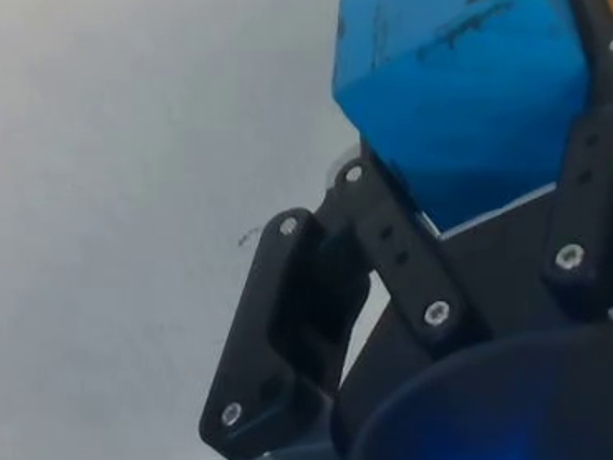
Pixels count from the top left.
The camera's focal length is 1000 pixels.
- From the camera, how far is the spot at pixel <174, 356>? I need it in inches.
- 19.5 inches
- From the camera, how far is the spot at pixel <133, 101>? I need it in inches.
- 16.0 inches
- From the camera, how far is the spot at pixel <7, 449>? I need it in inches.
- 21.5 inches
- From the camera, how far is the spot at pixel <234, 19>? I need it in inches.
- 14.9 inches
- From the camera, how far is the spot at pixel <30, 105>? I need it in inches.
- 16.1 inches
